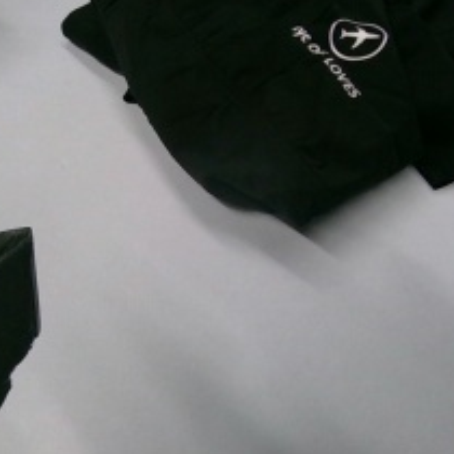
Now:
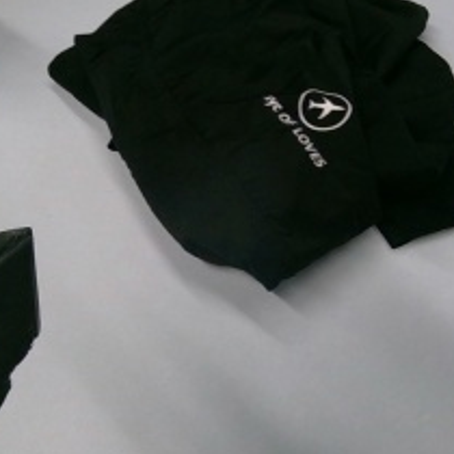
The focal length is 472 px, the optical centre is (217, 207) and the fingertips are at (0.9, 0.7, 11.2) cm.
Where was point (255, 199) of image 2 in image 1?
[283, 131]
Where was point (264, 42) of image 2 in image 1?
out of view
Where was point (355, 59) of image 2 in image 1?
out of view
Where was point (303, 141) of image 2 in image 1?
[335, 71]
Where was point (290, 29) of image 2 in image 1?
out of view
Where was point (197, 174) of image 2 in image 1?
[219, 110]
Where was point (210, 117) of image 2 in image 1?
[233, 53]
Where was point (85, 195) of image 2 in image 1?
[99, 146]
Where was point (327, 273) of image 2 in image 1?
[361, 214]
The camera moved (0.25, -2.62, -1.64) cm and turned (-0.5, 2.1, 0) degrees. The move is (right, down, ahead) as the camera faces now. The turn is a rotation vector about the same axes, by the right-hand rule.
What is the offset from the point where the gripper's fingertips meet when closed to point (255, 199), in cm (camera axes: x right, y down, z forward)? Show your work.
Match in image 1: (283, 131)
Lens distortion: small
Without the rotation = (283, 131) rotated by (0.5, -2.1, 0) degrees = (266, 127)
Disparity in y = 127 - 199 = -72 px
Pixels from centre = 127 - 207 = -80 px
Depth = (focal length * move down - pixels from centre * move ahead) / disparity = (472 * (-2.62) - (-80) * (-1.64)) / (-72) = (-1236.64 - 131.2) / (-72) = -1367.84 / (-72) = 19.0 cm
Right of the camera = (x - centre x) * depth / focal length = (255 - 217) * 19.0 / 472 = 1.5 cm
Down from the camera = (y - centre y) * depth / focal length = (199 - 207) * 19.0 / 472 = -0.3 cm
From the fingertips = (right, down, depth) - fingertips = (1.5, -0.3, 19.0) - (0.9, 0.7, 11.2) = (0.6, -1.0, 7.8) cm
If I closed now, would that point be between the fingertips? no
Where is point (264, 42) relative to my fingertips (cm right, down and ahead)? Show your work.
Match in image 1: out of view, so can't triangulate
Depth: about 23.1 cm
Right of the camera = (x - centre x) * depth / focal length = (264 - 217) * 23.1 / 472 = 2.3 cm
Down from the camera = (y - centre y) * depth / focal length = (42 - 207) * 23.1 / 472 = -8.1 cm
From the fingertips = (right, down, depth) - fingertips = (2.3, -8.1, 23.1) - (0.9, 0.7, 11.2) = (1.4, -8.8, 11.9) cm
If I closed now, would that point be between the fingertips? no
